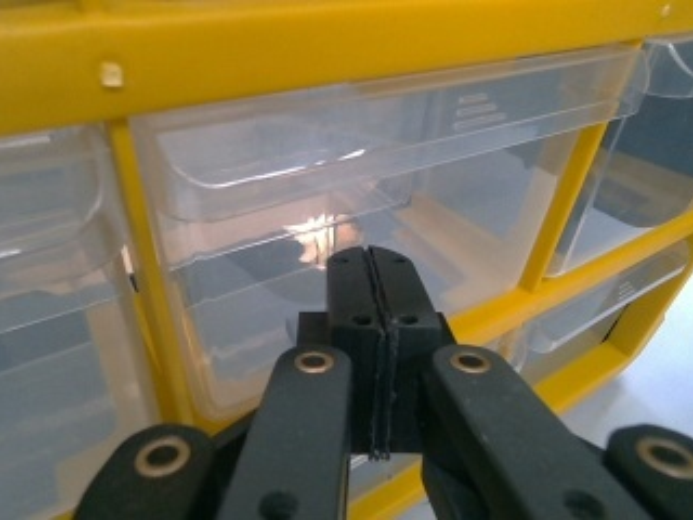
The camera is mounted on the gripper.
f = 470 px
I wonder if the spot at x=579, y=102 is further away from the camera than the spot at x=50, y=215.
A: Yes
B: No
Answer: A
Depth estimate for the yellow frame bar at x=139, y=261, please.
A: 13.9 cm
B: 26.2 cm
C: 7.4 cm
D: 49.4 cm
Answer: C
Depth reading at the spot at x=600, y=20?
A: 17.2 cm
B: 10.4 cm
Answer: B
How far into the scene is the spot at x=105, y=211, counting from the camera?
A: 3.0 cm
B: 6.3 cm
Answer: B
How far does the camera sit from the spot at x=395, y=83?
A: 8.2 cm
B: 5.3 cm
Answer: A
